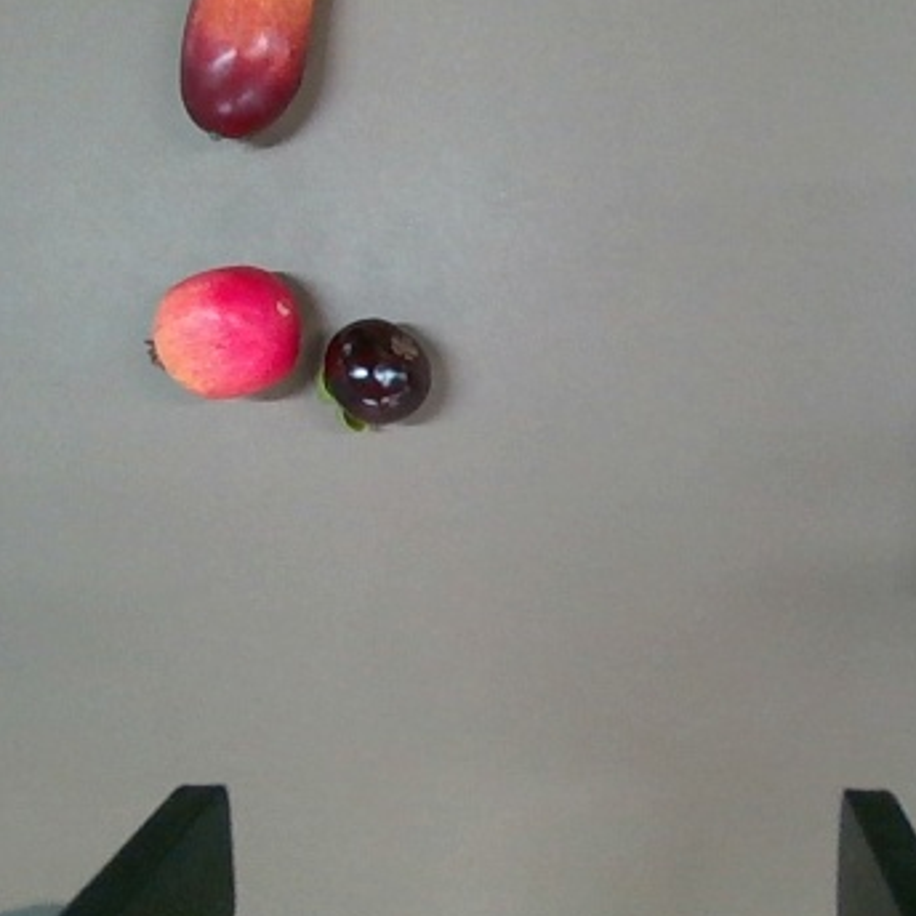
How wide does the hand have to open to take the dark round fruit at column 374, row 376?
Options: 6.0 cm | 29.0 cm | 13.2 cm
6.0 cm
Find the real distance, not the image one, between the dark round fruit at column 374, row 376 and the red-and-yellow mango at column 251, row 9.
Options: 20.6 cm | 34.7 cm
20.6 cm
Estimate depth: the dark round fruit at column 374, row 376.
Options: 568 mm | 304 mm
568 mm
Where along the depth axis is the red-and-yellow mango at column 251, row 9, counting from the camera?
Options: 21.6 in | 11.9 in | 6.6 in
21.6 in
